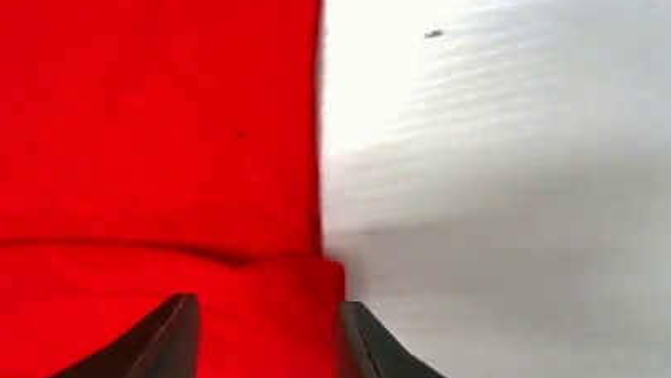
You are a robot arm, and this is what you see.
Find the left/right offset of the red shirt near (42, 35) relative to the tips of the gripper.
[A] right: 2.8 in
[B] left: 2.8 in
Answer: B
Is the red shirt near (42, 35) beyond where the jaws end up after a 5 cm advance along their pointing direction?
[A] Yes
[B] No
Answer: A
